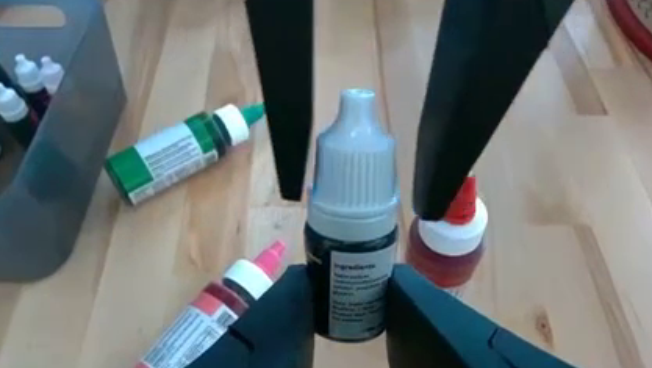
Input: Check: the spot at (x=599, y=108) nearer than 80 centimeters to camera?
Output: Yes
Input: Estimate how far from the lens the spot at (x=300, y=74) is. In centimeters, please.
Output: 8.5 centimeters
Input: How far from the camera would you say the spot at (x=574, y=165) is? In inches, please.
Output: 14.0 inches
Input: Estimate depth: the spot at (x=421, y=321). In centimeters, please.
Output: 8.0 centimeters
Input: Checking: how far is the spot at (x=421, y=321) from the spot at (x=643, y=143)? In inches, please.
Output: 14.2 inches
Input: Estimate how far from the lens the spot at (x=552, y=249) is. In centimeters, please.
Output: 31.5 centimeters
